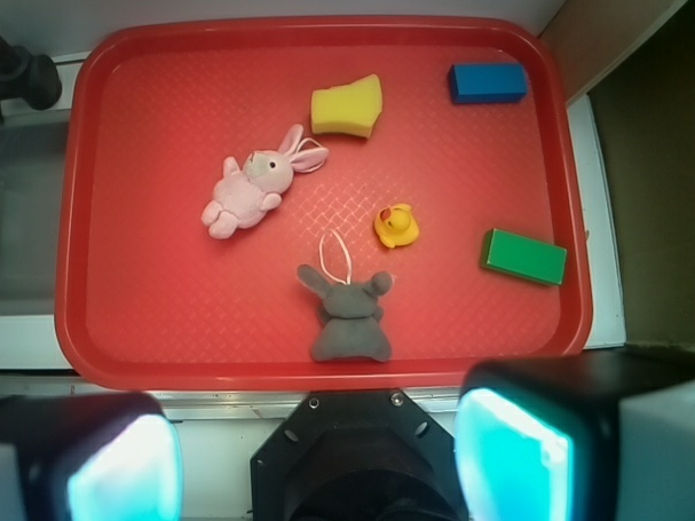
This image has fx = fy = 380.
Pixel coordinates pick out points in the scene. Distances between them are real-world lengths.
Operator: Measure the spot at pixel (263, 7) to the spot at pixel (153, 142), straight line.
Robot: 14.4 cm.
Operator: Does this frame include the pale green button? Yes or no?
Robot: No.
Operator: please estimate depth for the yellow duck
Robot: 28.0 cm.
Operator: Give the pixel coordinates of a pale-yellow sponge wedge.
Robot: (347, 107)
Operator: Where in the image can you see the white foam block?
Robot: Not in view.
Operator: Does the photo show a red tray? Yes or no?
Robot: Yes.
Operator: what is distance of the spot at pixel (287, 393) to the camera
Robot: 28.4 cm.
